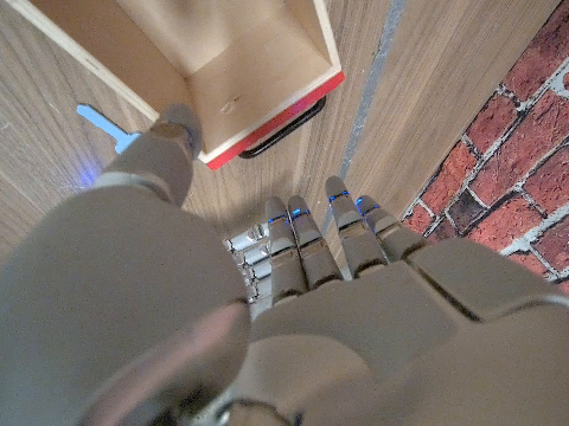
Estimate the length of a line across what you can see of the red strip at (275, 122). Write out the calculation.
Actual size ≈ 11.3 cm
Edges: (210, 167), (344, 76)
Size in pixels = sqrt((344 - 210)^2 + (167 - 76)^2) = 162 px
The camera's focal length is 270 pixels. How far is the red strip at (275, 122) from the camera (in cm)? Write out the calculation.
Distance = focal length * actual size / size in pixels = 270 * 11.3 / 162 = 18.8 cm
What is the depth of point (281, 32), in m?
0.204
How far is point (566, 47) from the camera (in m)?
0.353
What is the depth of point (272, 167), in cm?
35.8
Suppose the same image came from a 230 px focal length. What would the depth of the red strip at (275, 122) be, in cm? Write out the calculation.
Distance = focal length * actual size / size in pixels = 230 * 11.3 / 162 = 16.0 cm
